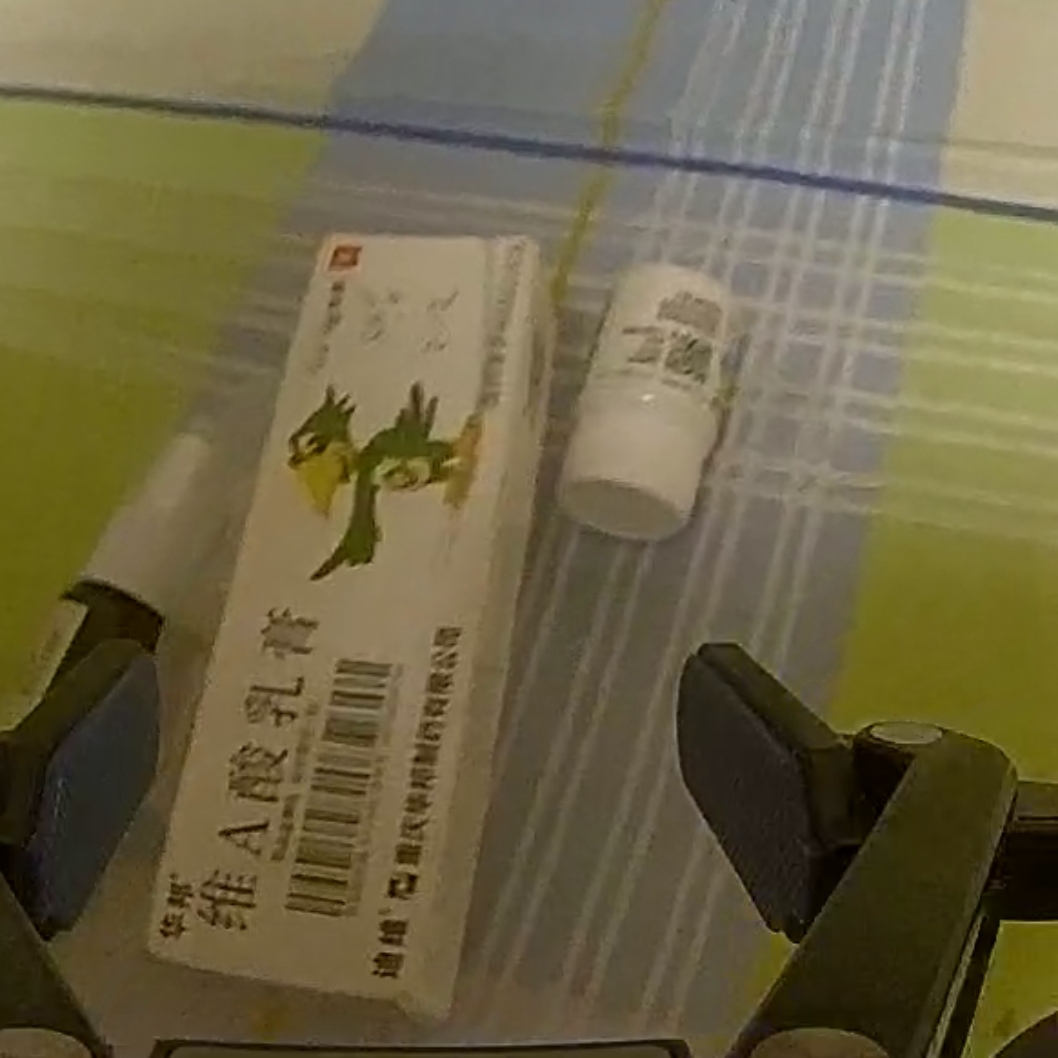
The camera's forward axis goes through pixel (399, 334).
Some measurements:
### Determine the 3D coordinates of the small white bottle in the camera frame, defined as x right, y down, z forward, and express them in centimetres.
(4.1, 1.2, 24.2)

